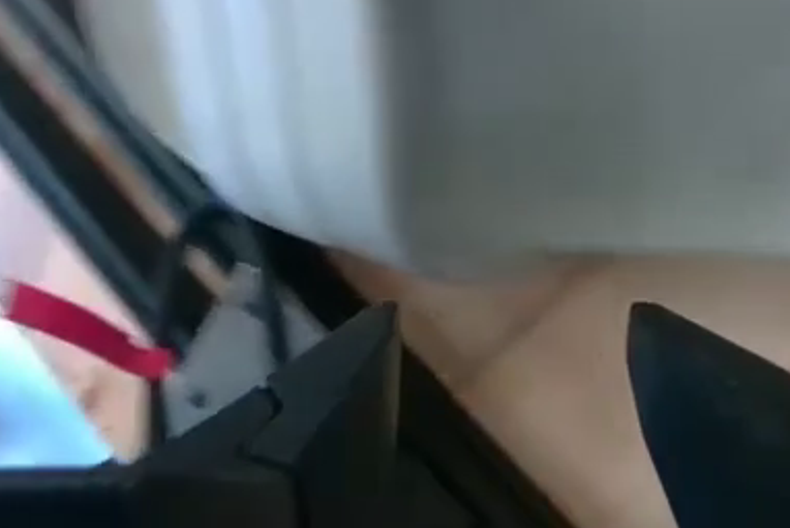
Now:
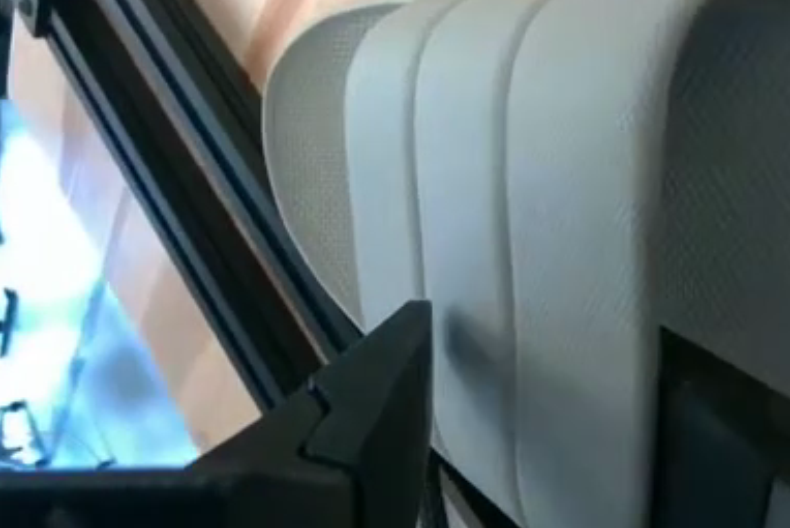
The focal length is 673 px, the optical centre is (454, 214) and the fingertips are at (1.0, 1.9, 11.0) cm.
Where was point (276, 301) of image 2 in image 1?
[116, 190]
